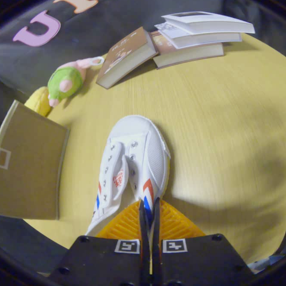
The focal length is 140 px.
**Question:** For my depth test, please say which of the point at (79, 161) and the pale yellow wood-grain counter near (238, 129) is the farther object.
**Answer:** The point at (79, 161).

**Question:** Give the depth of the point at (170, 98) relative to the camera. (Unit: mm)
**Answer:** 233 mm.

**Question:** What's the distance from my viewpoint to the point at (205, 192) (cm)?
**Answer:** 15.5 cm.

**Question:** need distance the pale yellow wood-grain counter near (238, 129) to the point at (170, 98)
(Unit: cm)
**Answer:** 12.9 cm.

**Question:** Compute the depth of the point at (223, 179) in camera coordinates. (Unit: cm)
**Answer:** 15.1 cm.

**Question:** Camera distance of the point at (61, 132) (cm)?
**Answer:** 31.8 cm.

